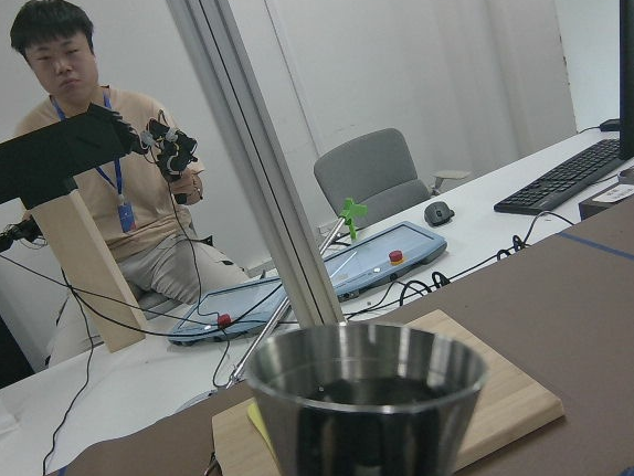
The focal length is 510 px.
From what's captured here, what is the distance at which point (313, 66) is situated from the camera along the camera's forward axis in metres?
2.575

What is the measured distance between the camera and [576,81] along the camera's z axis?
2196 millimetres

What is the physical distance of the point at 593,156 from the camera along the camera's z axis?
131.3 centimetres

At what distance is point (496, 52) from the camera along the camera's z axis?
2.479 meters

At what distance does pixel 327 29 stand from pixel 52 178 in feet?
5.873

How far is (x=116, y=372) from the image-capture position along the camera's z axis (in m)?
1.156

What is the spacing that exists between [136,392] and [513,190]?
40.63 inches

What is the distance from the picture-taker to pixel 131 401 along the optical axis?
39.57 inches

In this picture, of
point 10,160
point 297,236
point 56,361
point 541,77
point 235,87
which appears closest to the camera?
point 235,87

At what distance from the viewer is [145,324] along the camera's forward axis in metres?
1.324

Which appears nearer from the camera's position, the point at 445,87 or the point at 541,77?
the point at 541,77

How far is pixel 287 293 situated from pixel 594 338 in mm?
367

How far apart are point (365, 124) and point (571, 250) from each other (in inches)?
81.72

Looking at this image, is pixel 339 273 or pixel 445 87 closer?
pixel 339 273

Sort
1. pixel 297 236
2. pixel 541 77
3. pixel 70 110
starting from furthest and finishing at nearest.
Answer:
pixel 541 77, pixel 70 110, pixel 297 236

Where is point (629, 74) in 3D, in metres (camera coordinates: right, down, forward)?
(0.505, -0.264, 0.836)

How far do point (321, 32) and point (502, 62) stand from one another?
87.9cm

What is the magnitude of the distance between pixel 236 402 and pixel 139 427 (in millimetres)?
334

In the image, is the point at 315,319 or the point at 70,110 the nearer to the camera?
the point at 315,319

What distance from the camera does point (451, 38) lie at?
2682 mm

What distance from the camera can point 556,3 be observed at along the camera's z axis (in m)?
2.087

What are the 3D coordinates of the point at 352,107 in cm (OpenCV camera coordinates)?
(18.6, -67.5, 268.1)

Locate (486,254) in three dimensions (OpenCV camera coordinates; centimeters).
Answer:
(34.8, 3.4, 105.4)
